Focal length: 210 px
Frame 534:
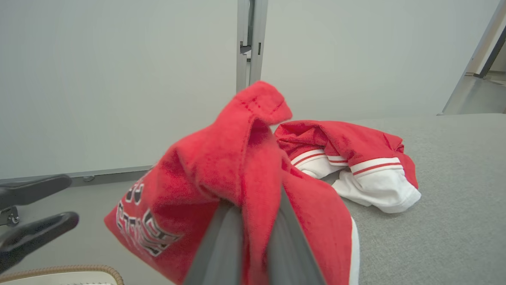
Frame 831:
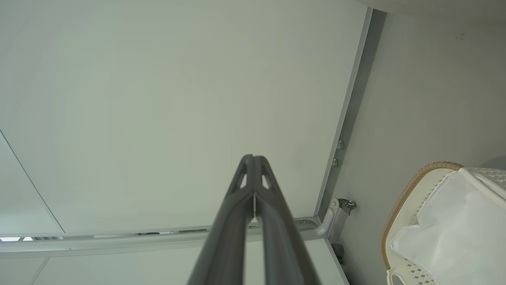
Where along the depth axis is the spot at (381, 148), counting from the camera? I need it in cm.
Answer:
Somewhere near 68.7 cm.
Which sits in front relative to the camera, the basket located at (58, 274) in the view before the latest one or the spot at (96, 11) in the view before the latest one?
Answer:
the basket located at (58, 274) in the view before the latest one
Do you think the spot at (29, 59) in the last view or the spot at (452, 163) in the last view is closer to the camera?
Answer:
It's the spot at (452, 163) in the last view.
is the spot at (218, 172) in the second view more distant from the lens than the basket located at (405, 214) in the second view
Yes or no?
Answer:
yes
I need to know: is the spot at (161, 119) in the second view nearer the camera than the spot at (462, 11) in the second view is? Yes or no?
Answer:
no
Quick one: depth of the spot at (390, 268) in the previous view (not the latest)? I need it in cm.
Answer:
Maybe 22.9 cm.
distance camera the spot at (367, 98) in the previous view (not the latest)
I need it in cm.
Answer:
Looks like 86.5 cm.
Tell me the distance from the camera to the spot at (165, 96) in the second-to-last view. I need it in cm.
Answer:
Maybe 66.0 cm.
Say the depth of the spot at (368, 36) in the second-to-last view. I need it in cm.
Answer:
That's 72.5 cm.
